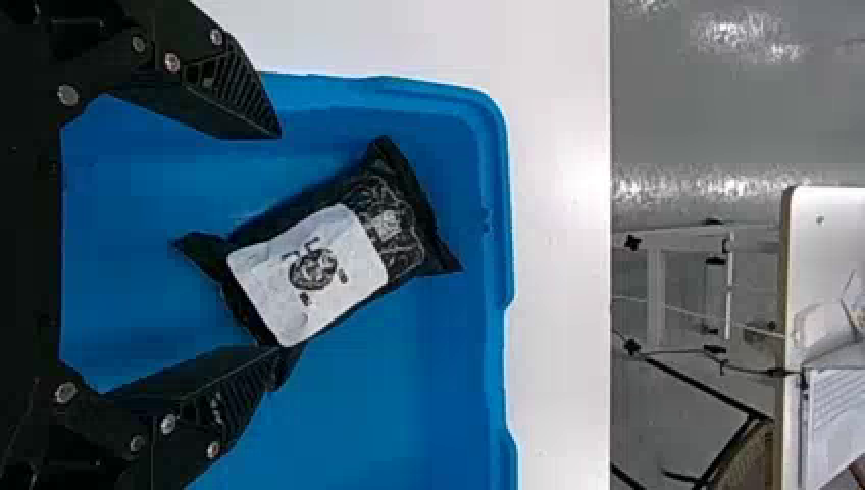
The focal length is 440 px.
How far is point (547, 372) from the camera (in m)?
0.38
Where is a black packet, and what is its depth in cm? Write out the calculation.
Pixel: (376, 194)
Edge pixels: (228, 300), (426, 200)
Span in the image = sqrt((426 - 228)^2 + (300 - 200)^2) = 222 px
True span: about 11.8 cm
Distance from the camera = focal length * true span / span in the image = 440 * 11.8 / 222 = 23.4 cm
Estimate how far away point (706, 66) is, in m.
1.85
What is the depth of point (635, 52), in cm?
162.5
